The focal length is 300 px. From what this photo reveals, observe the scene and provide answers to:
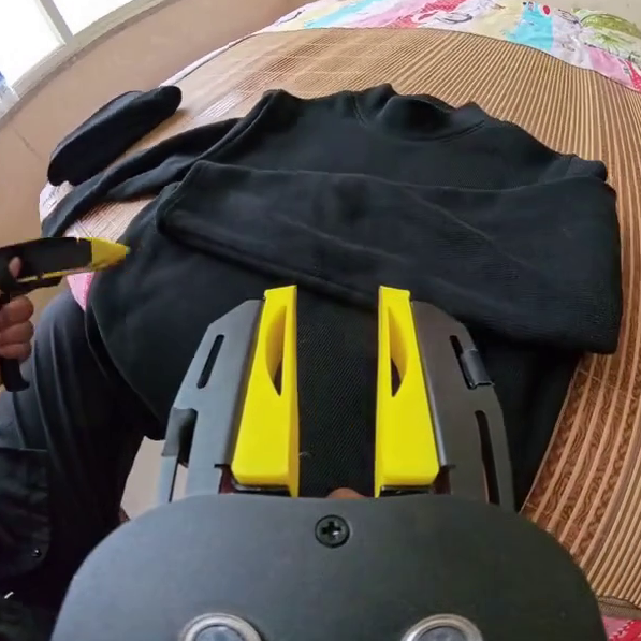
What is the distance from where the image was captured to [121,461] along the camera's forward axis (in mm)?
336

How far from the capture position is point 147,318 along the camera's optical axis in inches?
10.31

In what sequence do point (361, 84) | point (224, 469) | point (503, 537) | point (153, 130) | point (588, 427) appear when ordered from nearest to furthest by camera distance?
1. point (503, 537)
2. point (224, 469)
3. point (588, 427)
4. point (361, 84)
5. point (153, 130)

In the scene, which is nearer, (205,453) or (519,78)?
(205,453)

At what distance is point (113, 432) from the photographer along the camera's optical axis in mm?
331

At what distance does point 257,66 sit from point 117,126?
0.347 meters

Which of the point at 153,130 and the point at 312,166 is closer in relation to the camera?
the point at 312,166

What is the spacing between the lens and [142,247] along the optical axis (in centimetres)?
29.8

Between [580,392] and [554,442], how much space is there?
0.041m

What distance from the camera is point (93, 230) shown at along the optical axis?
0.385 meters

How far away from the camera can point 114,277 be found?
0.958 ft

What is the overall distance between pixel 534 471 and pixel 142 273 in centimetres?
37.8

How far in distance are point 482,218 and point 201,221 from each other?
0.260 m

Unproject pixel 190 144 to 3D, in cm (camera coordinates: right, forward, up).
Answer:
(-19.9, 38.4, 26.1)

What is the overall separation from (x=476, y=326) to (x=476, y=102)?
1.140 ft

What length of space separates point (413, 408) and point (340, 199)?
210 millimetres

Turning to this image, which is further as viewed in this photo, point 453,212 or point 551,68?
point 551,68

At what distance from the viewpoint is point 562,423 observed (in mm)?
154

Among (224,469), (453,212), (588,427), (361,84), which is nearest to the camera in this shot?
(224,469)

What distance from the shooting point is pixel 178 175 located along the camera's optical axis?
0.354 metres

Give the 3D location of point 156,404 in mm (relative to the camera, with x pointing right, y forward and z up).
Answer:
(-149, 247, -77)

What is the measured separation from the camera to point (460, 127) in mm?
268

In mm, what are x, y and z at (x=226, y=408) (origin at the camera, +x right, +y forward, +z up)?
(-25, 75, -23)
